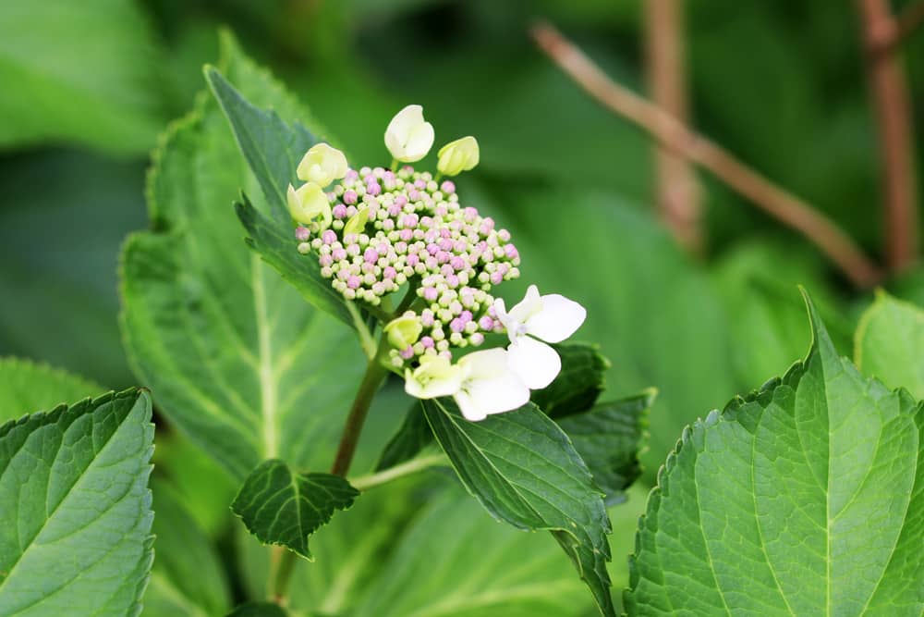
Q1. Say which is more distant from the camera: the green leaf near (228, 307) or the white sterile floret near (537, 331).
A1. The green leaf.

Q2. Measure the straight-line distance from pixel (51, 322) to the green leaf near (228, 307).
A2. 23.1 centimeters.

Q3. Range to the small leaf near (273, 179)?
A3. 37.7 centimeters.

Q4. Please estimate how far the small leaf near (273, 179) lies from the lacecap hydrangea flower head near (430, 269).
A4. 5.1 centimeters.

Q5. As seen in the photo, which lies farther from the camera: pixel (280, 335) or the lacecap hydrangea flower head near (430, 269)?
A5. Pixel (280, 335).

Q6. Which is the more faraway one, pixel (51, 322) or pixel (196, 403)?
A6. Pixel (51, 322).

Q7. Is the flower stem near (340, 459) nearer than 80 centimeters to the camera or not? (yes/no)
A7. Yes.

